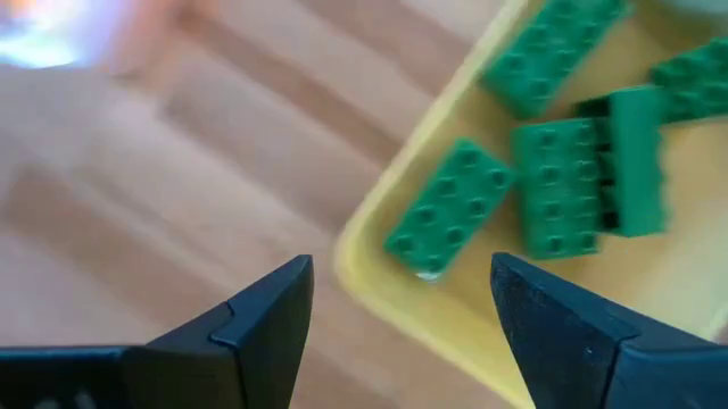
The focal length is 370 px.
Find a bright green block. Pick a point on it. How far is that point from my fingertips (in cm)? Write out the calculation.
Where the fingertips would meet: at (407, 268), depth ≈ 10.9 cm
Bright green block: at (628, 111), depth ≈ 15.5 cm
Forward = object depth − fingertip depth = 15.5 − 10.9 = 4.6 cm
Right of the fingertips ≈ 9.9 cm
Down from the fingertips ≈ -5.8 cm
Straight-line distance = √(forward² + right² + down²) = √(4.6² + 9.9² + (-5.8)²) = 12.4 cm
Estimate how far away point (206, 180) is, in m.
0.190
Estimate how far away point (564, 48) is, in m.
0.161
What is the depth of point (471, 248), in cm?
19.4
